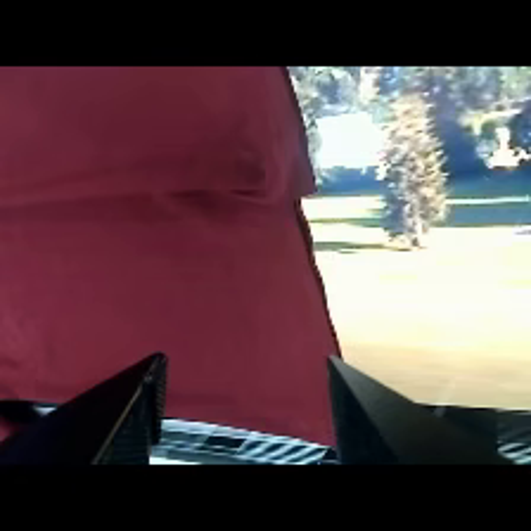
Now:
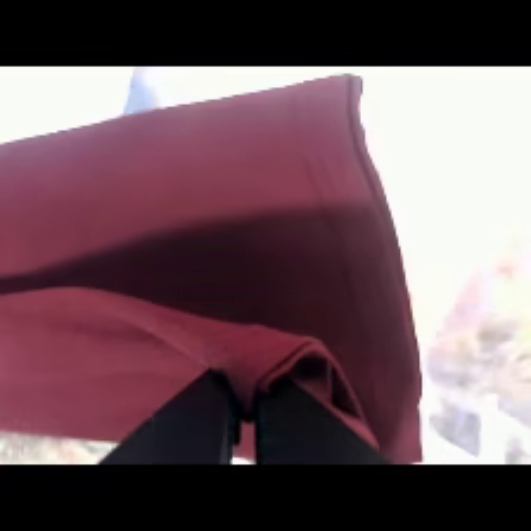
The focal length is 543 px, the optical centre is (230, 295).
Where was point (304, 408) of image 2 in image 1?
on the gripper
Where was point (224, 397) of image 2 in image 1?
on the gripper
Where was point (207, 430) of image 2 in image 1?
on the gripper
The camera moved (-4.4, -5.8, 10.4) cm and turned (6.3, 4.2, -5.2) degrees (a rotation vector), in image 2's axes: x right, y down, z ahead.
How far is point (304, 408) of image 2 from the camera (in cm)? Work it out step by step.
In image 1: it moves with the camera, so can't triangulate
Depth: about 12.3 cm
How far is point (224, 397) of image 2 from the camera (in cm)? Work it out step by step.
In image 1: it moves with the camera, so can't triangulate
Depth: about 13.1 cm
